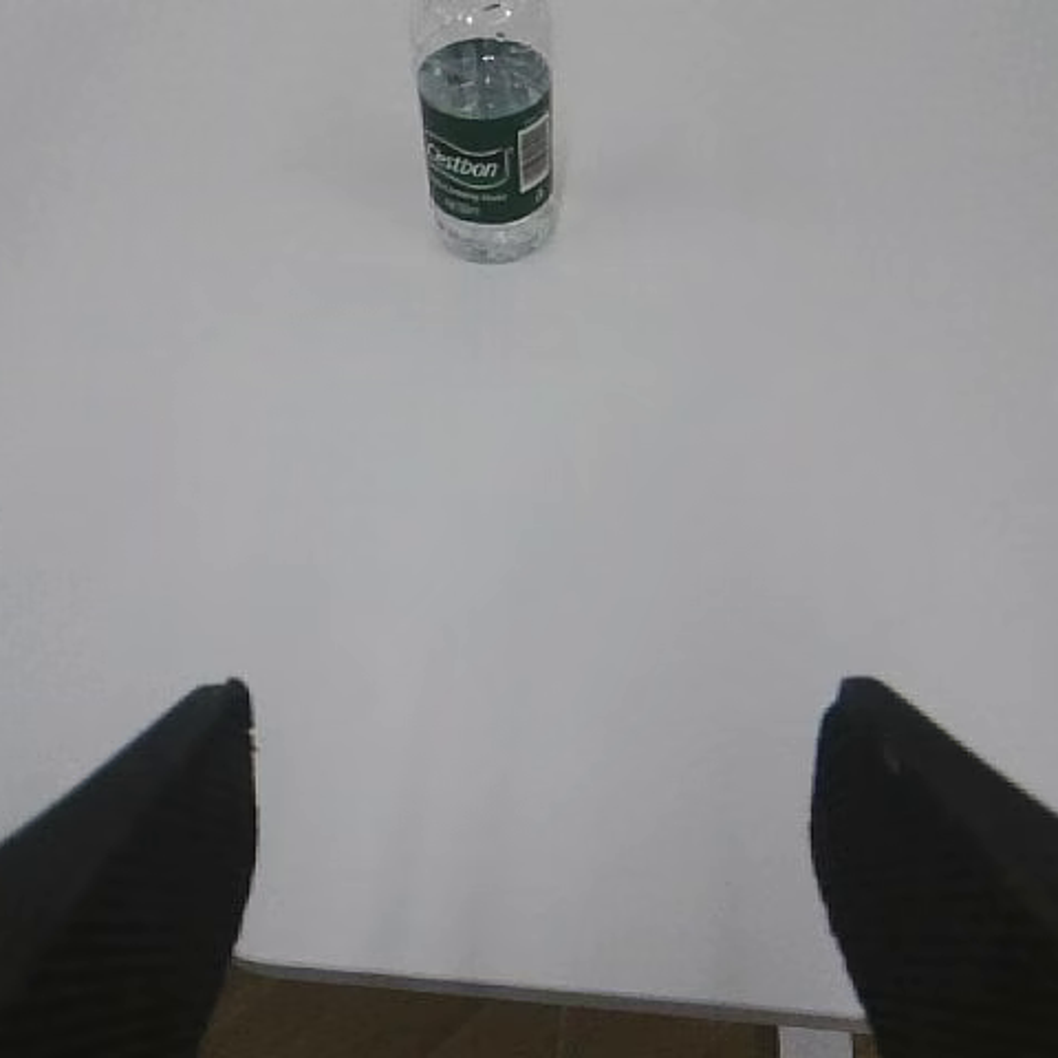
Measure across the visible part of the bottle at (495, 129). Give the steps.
True span: about 5.7 cm
Opposite edges: (422, 133), (554, 127)
Span in pixels = sqrt((554 - 422)^2 + (133 - 127)^2) = 132 px
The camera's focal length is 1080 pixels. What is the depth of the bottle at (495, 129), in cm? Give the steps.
Depth = focal length * true span / span in pixels = 1080 * 5.7 / 132 = 46.6 cm
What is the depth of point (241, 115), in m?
0.580
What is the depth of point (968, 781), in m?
0.091
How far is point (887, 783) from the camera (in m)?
0.097
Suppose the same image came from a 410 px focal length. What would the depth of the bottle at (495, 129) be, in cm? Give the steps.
Depth = focal length * true span / span in pixels = 410 * 5.7 / 132 = 17.7 cm
